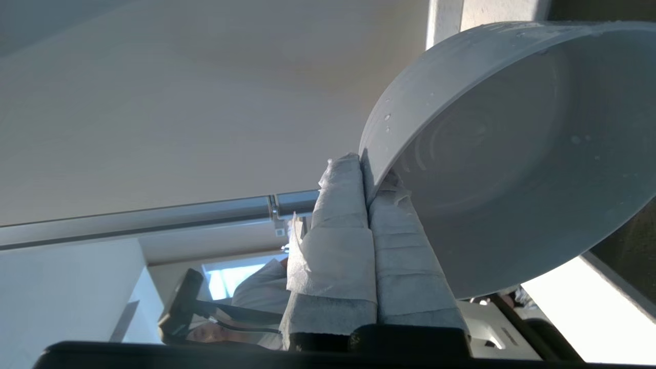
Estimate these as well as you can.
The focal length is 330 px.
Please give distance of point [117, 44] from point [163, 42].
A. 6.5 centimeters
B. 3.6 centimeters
A
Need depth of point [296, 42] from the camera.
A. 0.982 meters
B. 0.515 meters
B
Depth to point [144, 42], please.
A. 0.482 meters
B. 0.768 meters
A
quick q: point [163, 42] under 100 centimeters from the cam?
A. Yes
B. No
A
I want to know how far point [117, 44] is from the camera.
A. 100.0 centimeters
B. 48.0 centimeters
B
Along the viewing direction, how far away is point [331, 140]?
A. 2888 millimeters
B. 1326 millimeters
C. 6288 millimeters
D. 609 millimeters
D
